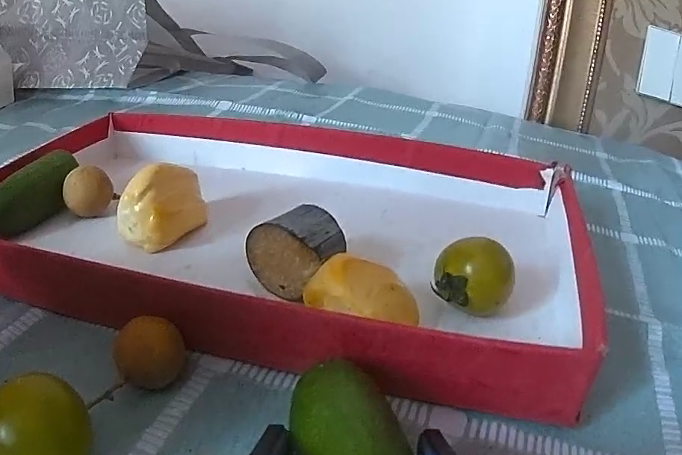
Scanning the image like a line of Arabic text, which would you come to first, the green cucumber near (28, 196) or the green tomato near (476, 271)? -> The green tomato
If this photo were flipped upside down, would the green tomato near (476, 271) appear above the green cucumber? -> Yes
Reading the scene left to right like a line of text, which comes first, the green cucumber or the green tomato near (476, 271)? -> The green cucumber
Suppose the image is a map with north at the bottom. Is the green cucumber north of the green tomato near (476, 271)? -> No
